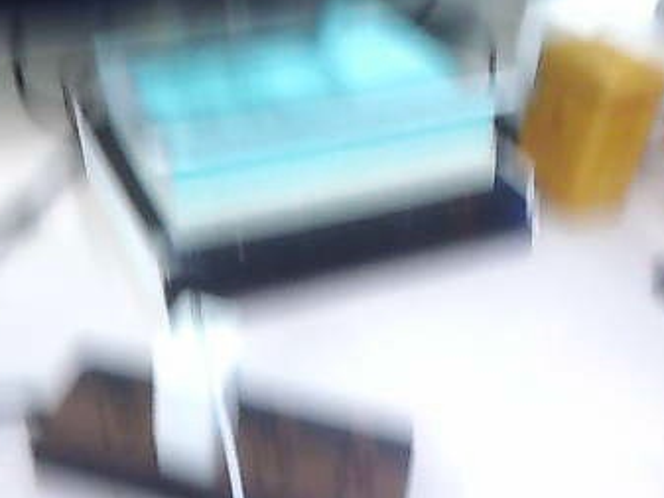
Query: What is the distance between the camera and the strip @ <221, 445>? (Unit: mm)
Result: Around 455 millimetres.
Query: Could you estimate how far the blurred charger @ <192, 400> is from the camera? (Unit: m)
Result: It's roughly 0.423 metres from the lens.
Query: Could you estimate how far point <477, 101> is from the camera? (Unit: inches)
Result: About 26.6 inches from the camera.
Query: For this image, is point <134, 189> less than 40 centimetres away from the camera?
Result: no
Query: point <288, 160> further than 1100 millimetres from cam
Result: no
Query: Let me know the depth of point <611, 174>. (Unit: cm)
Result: It's roughly 70.5 centimetres from the lens.
